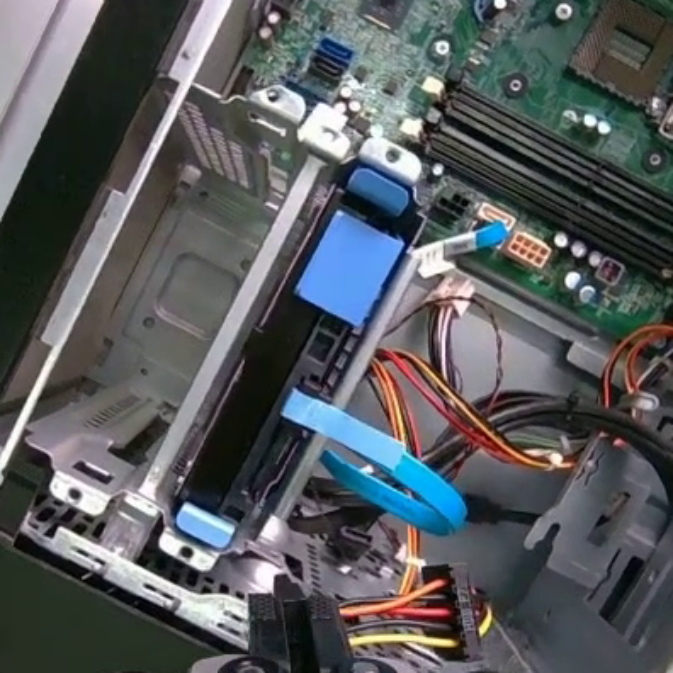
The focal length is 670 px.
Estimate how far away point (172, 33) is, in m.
0.166
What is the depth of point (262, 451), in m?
0.194
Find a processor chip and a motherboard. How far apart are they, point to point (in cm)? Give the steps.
Processor chip: pixel (629, 45), depth ≈ 31.1 cm
Motherboard: pixel (527, 70), depth ≈ 31.4 cm
Offset in the image plane ≈ 4.8 cm
Depth offset = 31.4 − 31.1 = 0.3 cm
Distance = √(offset in the image plane² + depth offset²) = √(4.8² + 0.3²) = 4.8 cm
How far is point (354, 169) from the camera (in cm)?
18.5
